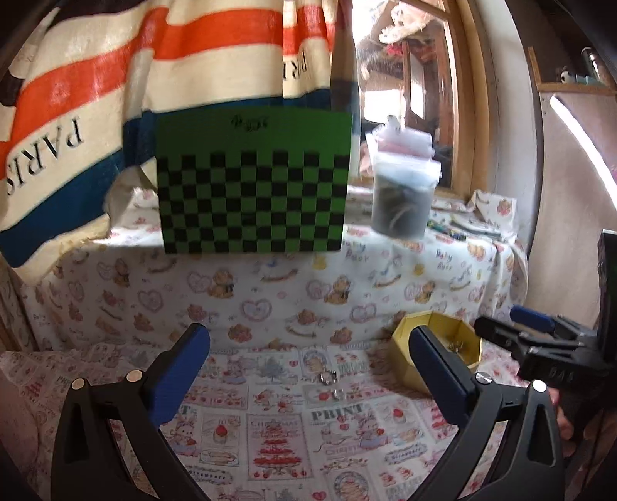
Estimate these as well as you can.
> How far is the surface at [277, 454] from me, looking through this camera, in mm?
152mm.
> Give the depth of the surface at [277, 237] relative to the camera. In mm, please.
214mm.
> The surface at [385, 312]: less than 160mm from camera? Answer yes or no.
No.
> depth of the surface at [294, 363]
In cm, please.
26.5cm.
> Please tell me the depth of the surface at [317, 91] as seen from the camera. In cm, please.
24.8cm.
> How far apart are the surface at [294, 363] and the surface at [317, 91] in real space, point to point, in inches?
13.4in.
